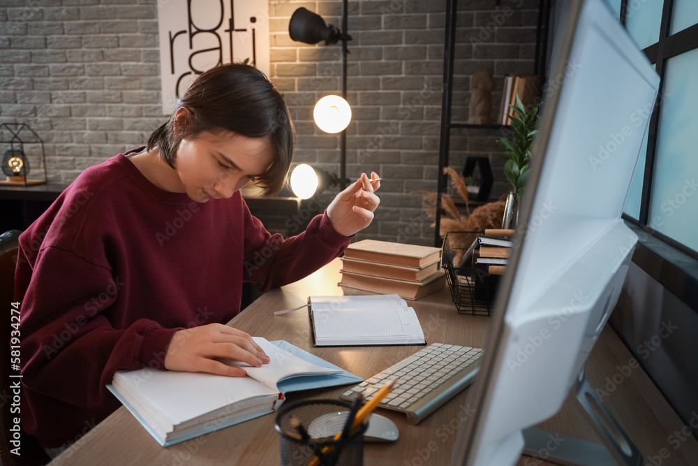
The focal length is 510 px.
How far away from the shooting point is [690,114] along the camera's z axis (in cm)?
92

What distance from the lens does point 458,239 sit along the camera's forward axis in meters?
1.47

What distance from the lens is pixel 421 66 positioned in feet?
8.92

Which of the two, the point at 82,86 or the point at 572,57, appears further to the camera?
the point at 82,86

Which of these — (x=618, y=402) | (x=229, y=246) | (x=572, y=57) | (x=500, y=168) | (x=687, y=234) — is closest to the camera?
(x=572, y=57)

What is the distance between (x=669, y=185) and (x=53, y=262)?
1142 mm

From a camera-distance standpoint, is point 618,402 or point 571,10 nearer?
point 571,10

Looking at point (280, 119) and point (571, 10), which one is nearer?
point (571, 10)

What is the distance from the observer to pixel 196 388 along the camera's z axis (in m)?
0.71

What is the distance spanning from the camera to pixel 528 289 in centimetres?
32

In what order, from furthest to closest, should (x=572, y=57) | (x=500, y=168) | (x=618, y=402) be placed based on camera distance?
1. (x=500, y=168)
2. (x=618, y=402)
3. (x=572, y=57)

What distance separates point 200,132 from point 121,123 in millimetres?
2424

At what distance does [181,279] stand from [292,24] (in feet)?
5.58

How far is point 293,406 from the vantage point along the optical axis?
0.55m

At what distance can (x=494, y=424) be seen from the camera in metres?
0.32

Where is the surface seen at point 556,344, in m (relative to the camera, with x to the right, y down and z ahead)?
(0.14, 0.08, 0.36)

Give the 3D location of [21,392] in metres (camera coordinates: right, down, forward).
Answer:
(-0.59, 0.28, 0.91)

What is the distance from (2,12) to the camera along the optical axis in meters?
3.06

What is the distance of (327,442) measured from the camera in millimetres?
477

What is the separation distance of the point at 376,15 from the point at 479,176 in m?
1.02

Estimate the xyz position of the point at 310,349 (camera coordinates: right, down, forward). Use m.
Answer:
(-0.07, 0.21, 0.93)

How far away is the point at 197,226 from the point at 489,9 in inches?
82.3

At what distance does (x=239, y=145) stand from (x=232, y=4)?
87.0 inches
